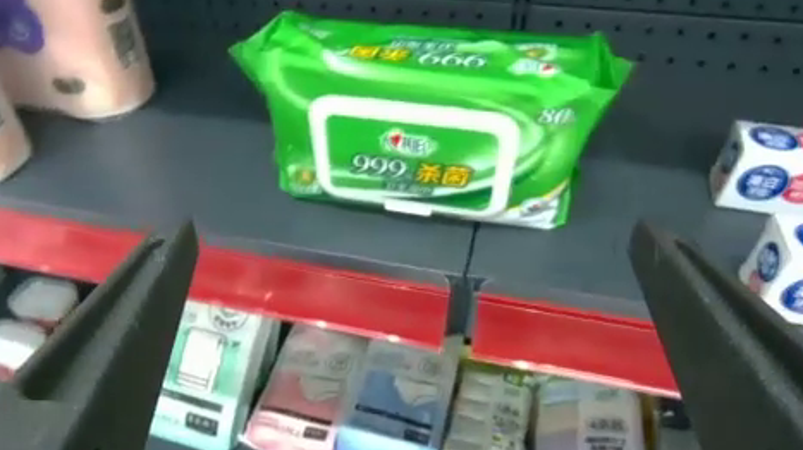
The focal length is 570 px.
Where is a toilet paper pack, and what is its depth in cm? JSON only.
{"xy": [396, 413], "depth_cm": 66.7}
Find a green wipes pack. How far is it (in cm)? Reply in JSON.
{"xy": [434, 119], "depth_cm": 30.3}
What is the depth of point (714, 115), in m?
0.441
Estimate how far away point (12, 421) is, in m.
0.074
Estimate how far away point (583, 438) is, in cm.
61.5
